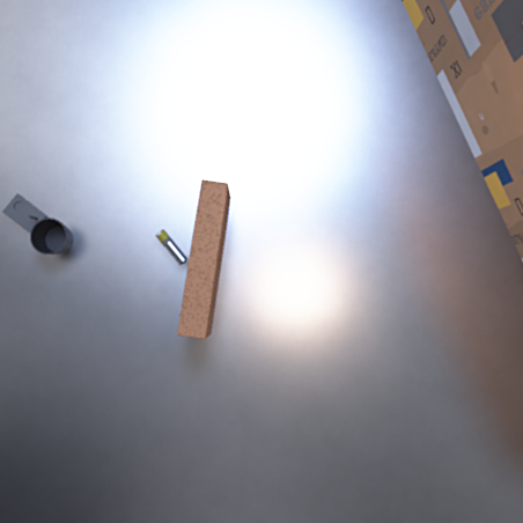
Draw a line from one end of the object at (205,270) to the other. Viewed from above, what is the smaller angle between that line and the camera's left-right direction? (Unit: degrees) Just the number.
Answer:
82
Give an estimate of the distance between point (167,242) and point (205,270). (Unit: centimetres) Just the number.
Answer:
13
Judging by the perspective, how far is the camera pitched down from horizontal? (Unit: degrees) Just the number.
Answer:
85
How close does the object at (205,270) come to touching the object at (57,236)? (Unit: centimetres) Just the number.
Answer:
21
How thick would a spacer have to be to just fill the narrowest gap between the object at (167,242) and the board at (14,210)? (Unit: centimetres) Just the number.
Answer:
19
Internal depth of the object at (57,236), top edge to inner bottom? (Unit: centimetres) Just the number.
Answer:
4
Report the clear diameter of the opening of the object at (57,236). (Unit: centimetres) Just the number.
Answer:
6
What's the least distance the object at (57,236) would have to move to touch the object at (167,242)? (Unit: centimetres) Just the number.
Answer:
14
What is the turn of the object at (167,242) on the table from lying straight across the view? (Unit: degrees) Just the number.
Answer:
50
